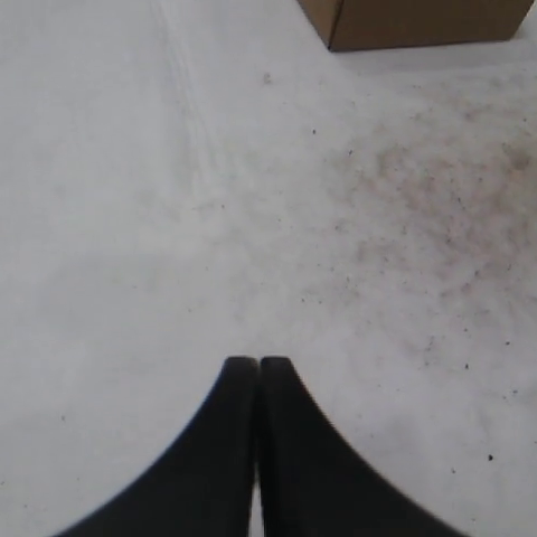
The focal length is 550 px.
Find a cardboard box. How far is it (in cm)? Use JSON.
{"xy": [349, 25], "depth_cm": 36.7}
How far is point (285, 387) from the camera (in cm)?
10.0
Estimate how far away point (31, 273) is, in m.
0.240
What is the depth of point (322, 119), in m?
0.332
